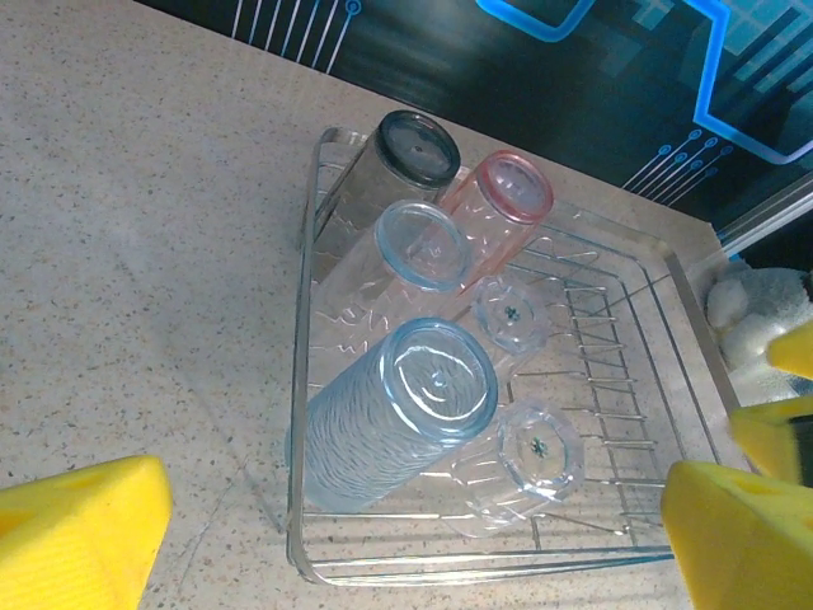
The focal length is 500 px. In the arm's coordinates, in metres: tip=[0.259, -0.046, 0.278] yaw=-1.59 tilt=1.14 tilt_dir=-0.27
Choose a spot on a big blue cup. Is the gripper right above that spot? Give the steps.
Big blue cup: at (407, 407)
Going straight down, the gripper lands at: (201, 589)
Error right in the picture ≈ 0.051 m
Error up in the picture ≈ 0.065 m
Picture right, in the arm's axes = (cos(yaw), sin(yaw)) = (cos(-1.59), sin(-1.59)) = (-0.019, -1.000)
Picture up, in the arm's axes = (-sin(yaw), cos(yaw)) = (1.000, -0.019)
Move = error right × picture right + error up × picture up = 0.051 × (-0.019, -1.000) + 0.065 × (1.000, -0.019) = (0.064, -0.052) m
Target = tip + move = (0.259, -0.046) + (0.064, -0.052) = (0.323, -0.098) m
Distance to move = √(0.064² + (-0.052)²) = 0.082 m
Lined up (within 0.02 m)? 0.082 ≥ 0.02, so no
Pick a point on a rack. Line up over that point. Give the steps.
Rack: at (301, 381)
Going straight down, the gripper lands at: (201, 589)
Error right in the picture ≈ 0.017 m
Error up in the picture ≈ 0.097 m
Picture right, in the arm's axes = (cos(yaw), sin(yaw)) = (cos(-1.59), sin(-1.59)) = (-0.019, -1.000)
Picture up, in the arm's axes = (-sin(yaw), cos(yaw)) = (1.000, -0.019)
Move = error right × picture right + error up × picture up = 0.017 × (-0.019, -1.000) + 0.097 × (1.000, -0.019) = (0.097, -0.019) m
Target = tip + move = (0.259, -0.046) + (0.097, -0.019) = (0.356, -0.065) m
Distance to move = √(0.097² + (-0.019)²) = 0.099 m
Lined up already (within 0.02 m)? 0.099 ≥ 0.02, so no
